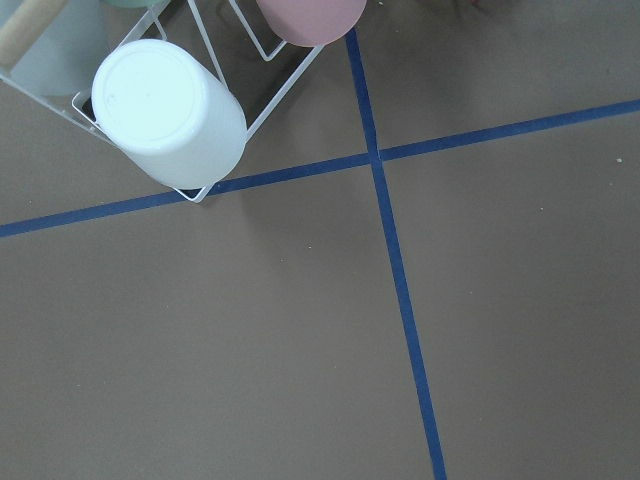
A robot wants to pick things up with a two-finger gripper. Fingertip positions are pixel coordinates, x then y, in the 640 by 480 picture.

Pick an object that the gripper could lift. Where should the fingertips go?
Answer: [[123, 173], [225, 65]]

